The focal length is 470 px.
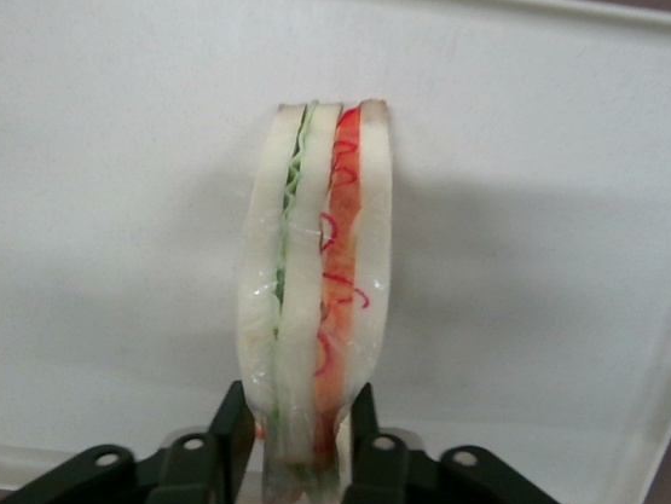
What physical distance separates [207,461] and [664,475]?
269 millimetres

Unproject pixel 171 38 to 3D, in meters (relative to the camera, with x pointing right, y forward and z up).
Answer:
(-0.067, 0.190, 0.087)

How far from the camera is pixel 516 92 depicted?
0.195 meters

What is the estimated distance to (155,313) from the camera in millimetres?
229

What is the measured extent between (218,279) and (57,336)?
89 mm

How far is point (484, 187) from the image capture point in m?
0.208

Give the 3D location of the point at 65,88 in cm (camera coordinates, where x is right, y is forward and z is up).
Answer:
(-11.3, 19.7, 6.9)

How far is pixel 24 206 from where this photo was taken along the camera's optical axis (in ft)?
0.698

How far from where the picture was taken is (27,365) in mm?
239

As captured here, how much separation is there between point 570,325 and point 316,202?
0.154 metres

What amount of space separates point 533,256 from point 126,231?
18.9 centimetres

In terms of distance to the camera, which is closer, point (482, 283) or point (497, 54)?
point (497, 54)

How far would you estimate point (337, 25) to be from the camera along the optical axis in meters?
0.188

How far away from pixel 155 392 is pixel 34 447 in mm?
79

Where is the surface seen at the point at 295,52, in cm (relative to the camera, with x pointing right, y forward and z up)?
(-1.6, 19.2, 8.1)

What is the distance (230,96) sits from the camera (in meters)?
0.197

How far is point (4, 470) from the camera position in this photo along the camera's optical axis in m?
0.255

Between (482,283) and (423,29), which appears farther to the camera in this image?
(482,283)

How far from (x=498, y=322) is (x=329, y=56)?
145 millimetres

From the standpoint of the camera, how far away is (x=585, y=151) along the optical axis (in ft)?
0.663
